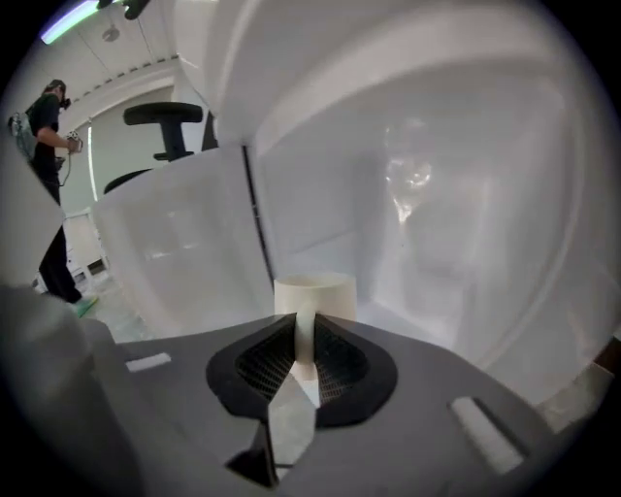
Query: Estimate the camera's range to the spot at (251, 350).
Result: 6.2cm
Query: what is distance of the spot at (383, 339) to the camera
Result: 6.9cm
Query: What depth does the camera see the spot at (239, 355) at?
Result: 5.4cm
Query: Am I right that the spot at (205, 126) is closer to the camera than the spot at (330, 309), or not?
Result: no
